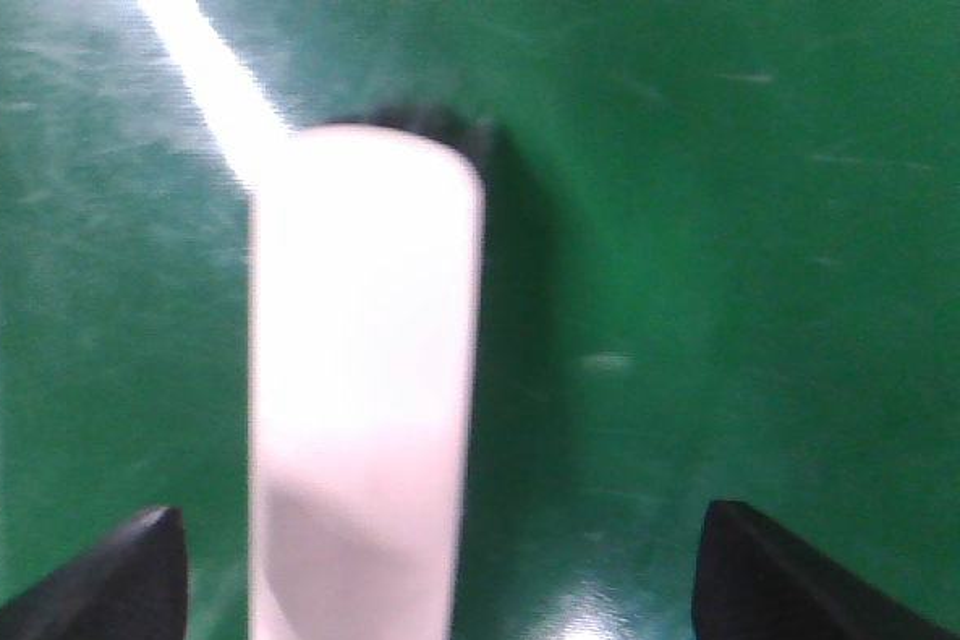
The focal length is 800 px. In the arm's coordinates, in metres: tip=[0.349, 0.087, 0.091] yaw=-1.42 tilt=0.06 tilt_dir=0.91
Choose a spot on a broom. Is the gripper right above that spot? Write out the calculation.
Broom: pixel (363, 405)
Going straight down, the gripper lands at: (447, 482)
Error right in the picture: about -0.015 m
Error up in the picture: about 0.014 m
Picture right, in the arm's axes = (cos(yaw), sin(yaw)) = (cos(-1.42), sin(-1.42)) = (0.150, -0.989)
Picture up, in the arm's axes = (-sin(yaw), cos(yaw)) = (0.989, 0.150)
Move = error right * picture right + error up * picture up = -0.015 * (0.150, -0.989) + 0.014 * (0.989, 0.150) = (0.012, 0.017) m
Target = tip + move = (0.349, 0.087) + (0.012, 0.017) = (0.361, 0.104) m
Length of the move = sqrt(0.012^2 + 0.017^2) = 0.021 m
Lined up (within 0.02 m)? 0.021 >= 0.02, so no
